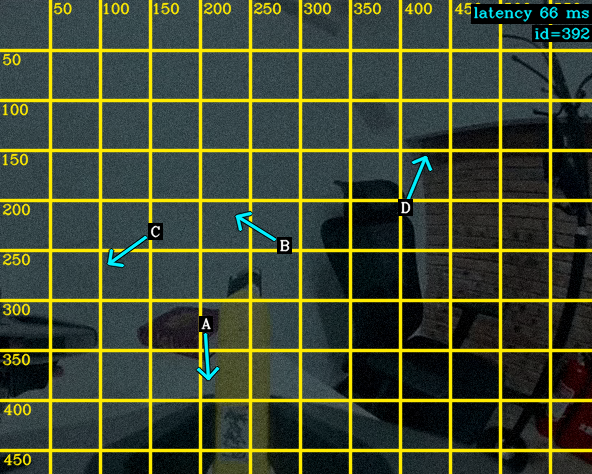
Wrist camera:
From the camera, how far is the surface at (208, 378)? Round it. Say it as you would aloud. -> Thirty-two centimetres
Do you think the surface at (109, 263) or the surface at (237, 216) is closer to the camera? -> The surface at (109, 263)
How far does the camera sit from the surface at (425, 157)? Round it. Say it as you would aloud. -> One hundred thirty-four centimetres
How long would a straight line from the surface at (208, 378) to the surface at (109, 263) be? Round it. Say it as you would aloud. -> Forty-three centimetres
